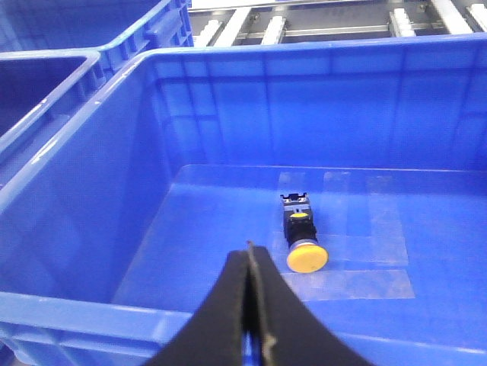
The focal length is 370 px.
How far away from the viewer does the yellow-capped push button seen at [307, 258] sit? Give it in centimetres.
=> About 36.7 centimetres.
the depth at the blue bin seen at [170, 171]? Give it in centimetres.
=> About 48.8 centimetres.
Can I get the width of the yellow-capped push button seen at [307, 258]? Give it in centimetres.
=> About 3.8 centimetres.
